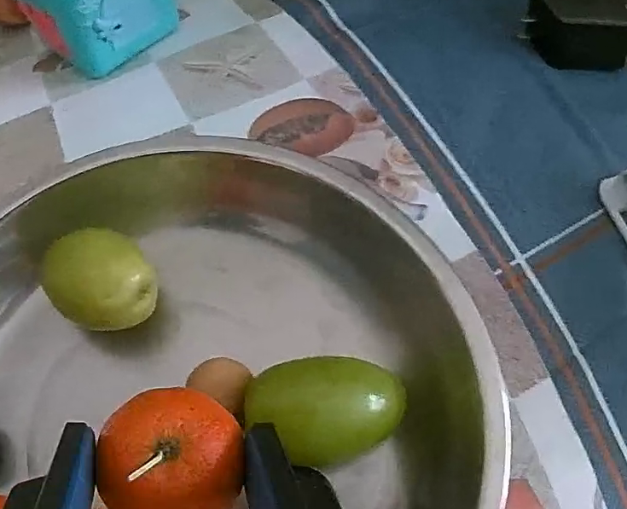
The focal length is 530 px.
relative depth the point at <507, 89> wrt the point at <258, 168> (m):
0.070
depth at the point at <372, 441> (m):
0.159
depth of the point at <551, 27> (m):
0.271
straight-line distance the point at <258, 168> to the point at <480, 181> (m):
0.108
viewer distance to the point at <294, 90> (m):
0.265
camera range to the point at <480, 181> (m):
0.240
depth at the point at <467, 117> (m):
0.260
